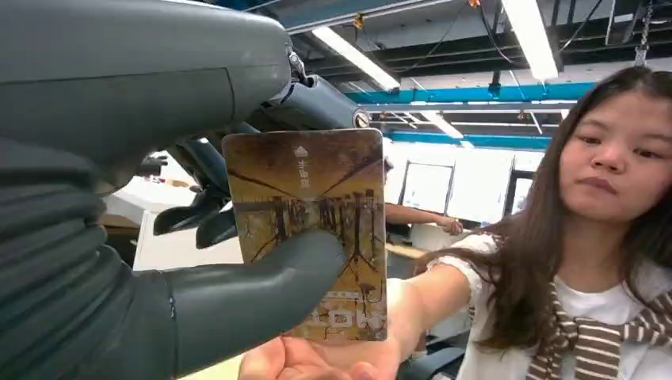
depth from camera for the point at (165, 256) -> 22.0 inches
